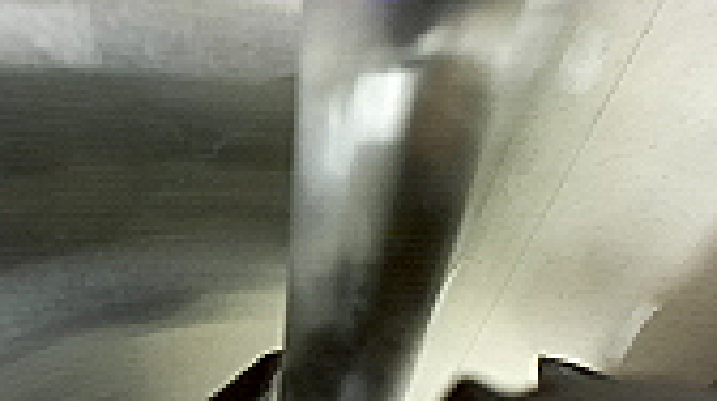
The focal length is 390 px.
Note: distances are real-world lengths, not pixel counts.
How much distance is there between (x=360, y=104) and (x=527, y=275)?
2.737ft

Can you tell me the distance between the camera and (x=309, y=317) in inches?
3.70

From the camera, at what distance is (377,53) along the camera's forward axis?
0.07m

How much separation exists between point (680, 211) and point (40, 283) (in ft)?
2.98

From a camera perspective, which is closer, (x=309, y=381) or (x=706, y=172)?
(x=309, y=381)

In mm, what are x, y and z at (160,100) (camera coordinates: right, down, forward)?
(-82, -41, 159)

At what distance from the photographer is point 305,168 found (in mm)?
83

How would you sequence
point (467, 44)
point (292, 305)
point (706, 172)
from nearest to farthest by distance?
point (467, 44) → point (292, 305) → point (706, 172)

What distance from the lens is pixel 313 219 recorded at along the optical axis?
8.5 centimetres

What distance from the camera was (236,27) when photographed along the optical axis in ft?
0.51

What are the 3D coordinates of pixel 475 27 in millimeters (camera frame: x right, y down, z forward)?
(22, -32, 71)

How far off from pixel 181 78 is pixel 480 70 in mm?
127

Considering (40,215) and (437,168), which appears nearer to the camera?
(437,168)

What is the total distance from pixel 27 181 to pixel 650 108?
2.847 feet

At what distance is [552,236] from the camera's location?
77.7cm

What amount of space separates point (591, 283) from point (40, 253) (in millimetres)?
866

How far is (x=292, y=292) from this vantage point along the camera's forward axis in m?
0.10

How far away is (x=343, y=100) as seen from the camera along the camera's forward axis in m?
0.07

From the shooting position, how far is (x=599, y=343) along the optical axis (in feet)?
2.61

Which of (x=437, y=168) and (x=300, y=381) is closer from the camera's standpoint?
(x=437, y=168)

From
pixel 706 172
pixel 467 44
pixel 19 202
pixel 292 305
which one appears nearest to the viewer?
pixel 467 44

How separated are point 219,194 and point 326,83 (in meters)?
0.15

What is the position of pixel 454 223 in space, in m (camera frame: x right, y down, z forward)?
(0.022, 0.005, 0.087)
